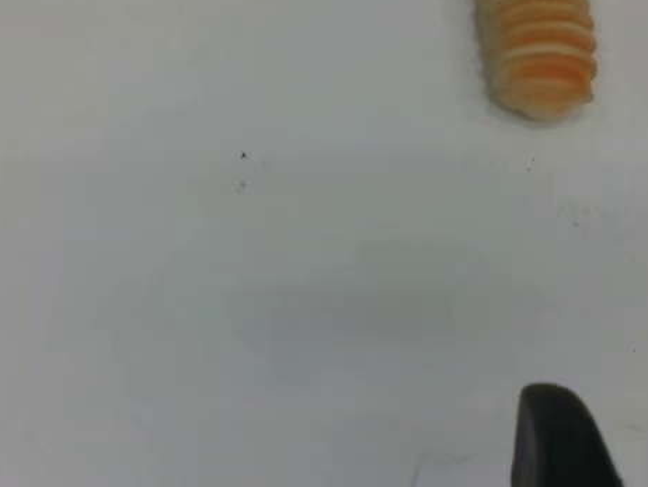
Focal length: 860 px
> please estimate depth for point (257, 124)
51.9cm
> What's the z-distance of point (629, 145) from the camera?
49.1cm
> Depth of point (403, 145) from the viewer?
50.4cm
> How far off is point (323, 388) from whoever took this picture?
43.9cm
> If I'm looking through this camera, how far away is point (558, 195)?
48.0cm
> From the viewpoint of this shot, is point (643, 428) under 100cm away?
yes
> What's the depth to point (157, 432)?
43.6cm
